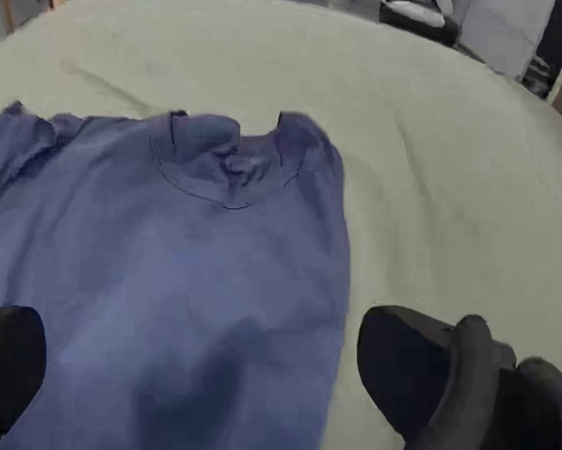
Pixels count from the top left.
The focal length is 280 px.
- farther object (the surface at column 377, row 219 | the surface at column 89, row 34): the surface at column 89, row 34
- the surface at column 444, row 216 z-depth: 306 millimetres
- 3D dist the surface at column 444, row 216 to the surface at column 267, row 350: 252 millimetres
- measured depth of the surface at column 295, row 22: 557 millimetres
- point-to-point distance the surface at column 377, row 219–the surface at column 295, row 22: 542 millimetres
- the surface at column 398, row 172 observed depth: 326 millimetres
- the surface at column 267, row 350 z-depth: 174 millimetres
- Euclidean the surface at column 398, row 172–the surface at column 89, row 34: 621 millimetres
